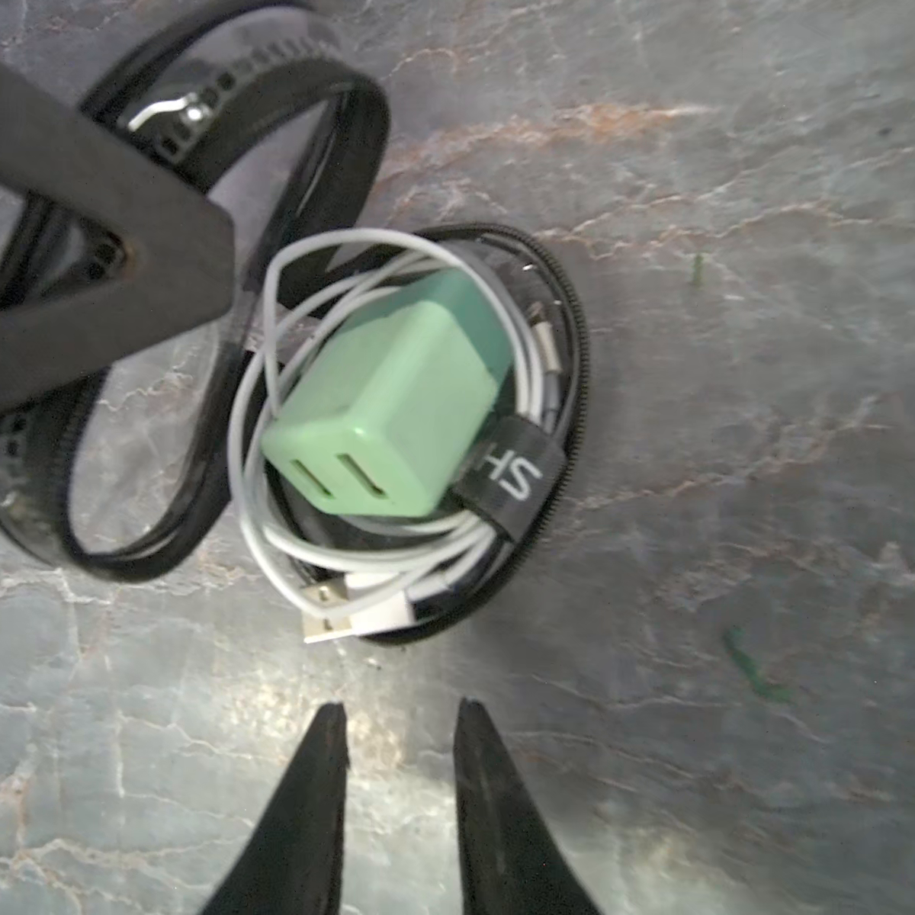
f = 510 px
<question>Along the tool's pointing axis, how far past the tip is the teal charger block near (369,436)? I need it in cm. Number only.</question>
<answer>1.8</answer>
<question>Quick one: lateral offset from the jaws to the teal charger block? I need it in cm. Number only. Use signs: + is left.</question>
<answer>+0.5</answer>
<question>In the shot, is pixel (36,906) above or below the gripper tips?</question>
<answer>below</answer>
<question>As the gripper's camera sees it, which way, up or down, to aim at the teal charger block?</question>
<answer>up</answer>
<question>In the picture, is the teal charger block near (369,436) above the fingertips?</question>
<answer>yes</answer>
